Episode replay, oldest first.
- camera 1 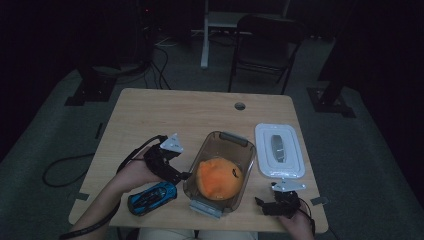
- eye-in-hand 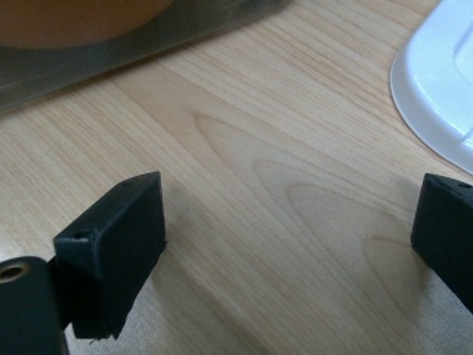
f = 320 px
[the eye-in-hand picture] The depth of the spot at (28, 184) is 11.6cm.
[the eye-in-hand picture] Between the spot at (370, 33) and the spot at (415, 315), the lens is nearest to the spot at (415, 315).
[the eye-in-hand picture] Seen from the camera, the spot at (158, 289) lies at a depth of 9.6cm.
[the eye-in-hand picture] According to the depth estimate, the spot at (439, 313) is 8.7cm from the camera.
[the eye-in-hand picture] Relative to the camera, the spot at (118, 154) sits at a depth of 11.9cm.
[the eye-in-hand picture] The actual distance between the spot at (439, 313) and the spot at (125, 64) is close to 14.7cm.
